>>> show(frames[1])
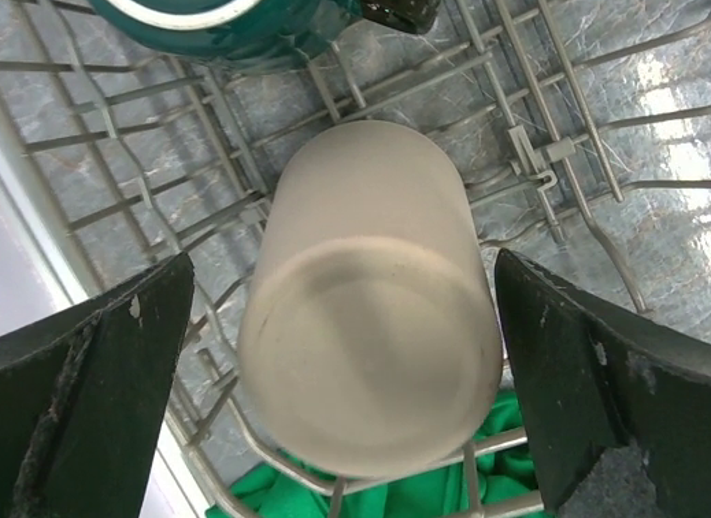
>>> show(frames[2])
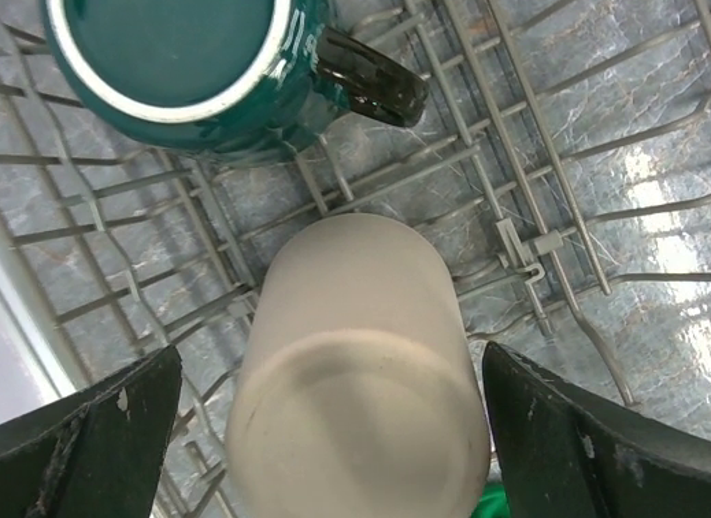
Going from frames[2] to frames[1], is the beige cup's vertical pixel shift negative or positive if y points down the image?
Negative.
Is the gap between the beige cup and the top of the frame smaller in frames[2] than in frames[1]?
No.
